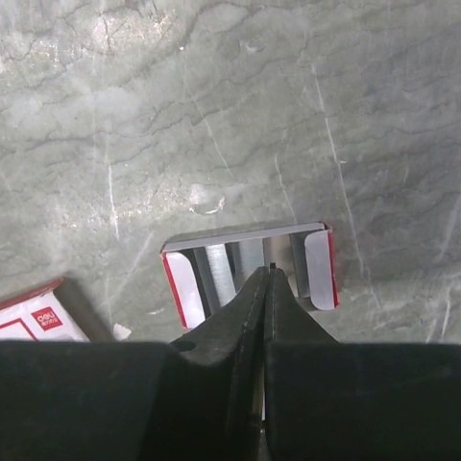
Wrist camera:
Quick one: is the red-and-white box seen at (33, 316) leftward of the tool tip?
Yes
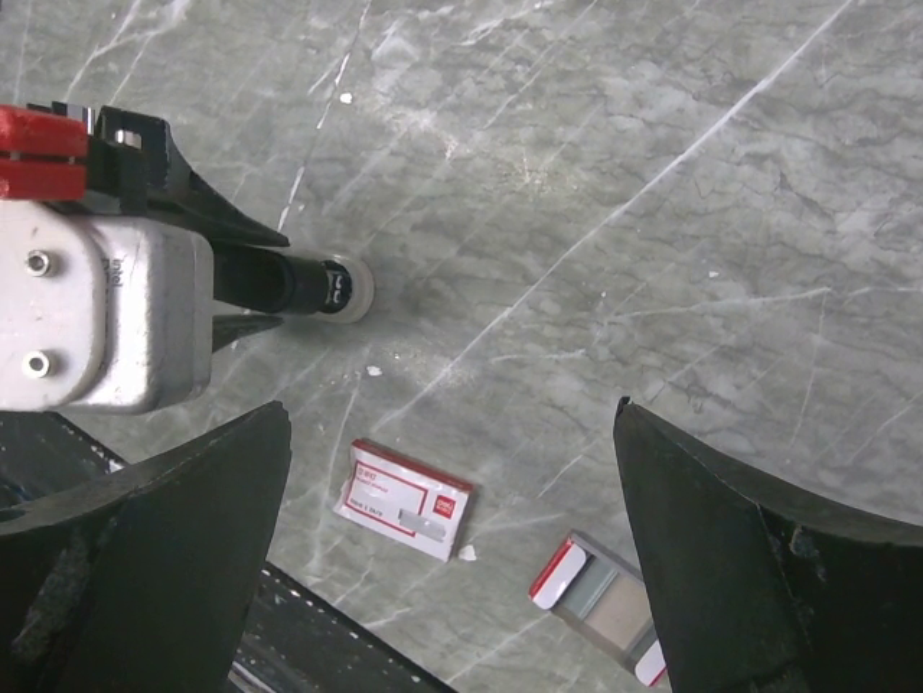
Quick one: is the small red-and-white box seen at (395, 494) leftward of the tool tip?
Yes
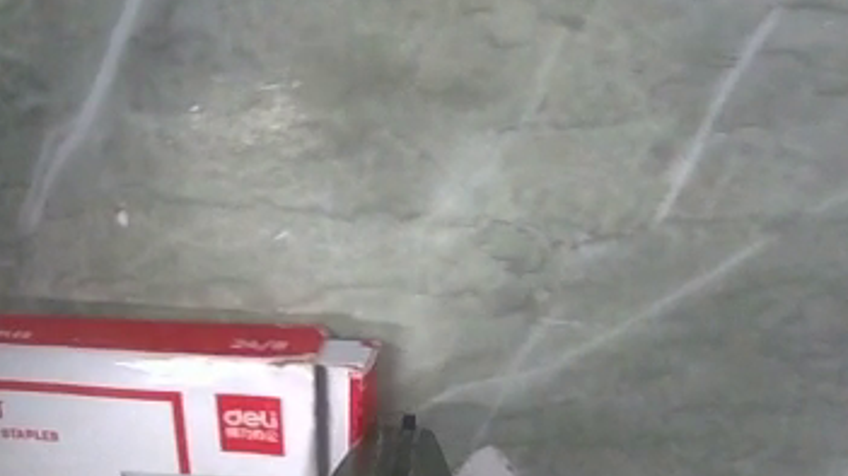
Quick one: is the red-and-white box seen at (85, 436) leftward of the tool tip?
Yes
